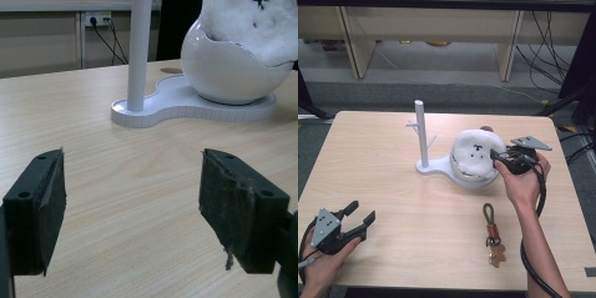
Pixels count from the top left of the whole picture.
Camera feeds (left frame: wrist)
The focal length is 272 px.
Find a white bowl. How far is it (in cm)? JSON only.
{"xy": [227, 69], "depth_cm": 30.2}
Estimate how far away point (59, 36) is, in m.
1.500
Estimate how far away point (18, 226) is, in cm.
7.0
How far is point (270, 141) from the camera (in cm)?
28.9
